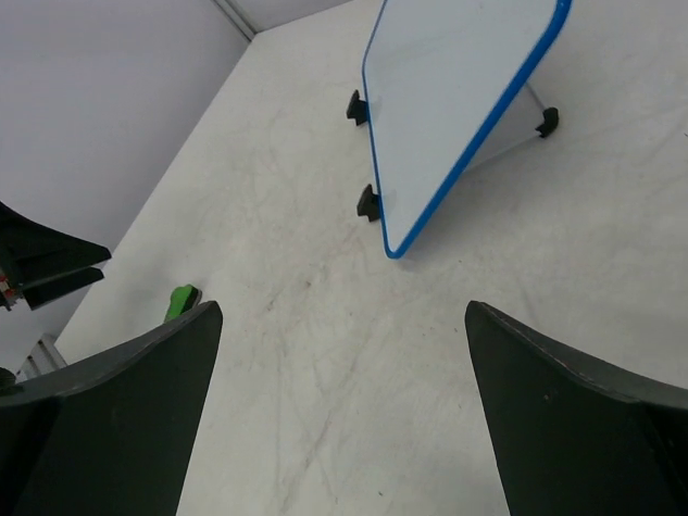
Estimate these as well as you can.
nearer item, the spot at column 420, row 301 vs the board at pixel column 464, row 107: the board at pixel column 464, row 107
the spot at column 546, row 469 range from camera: 9.1 cm
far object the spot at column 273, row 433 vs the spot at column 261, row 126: the spot at column 261, row 126
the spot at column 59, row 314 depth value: 76.5 cm
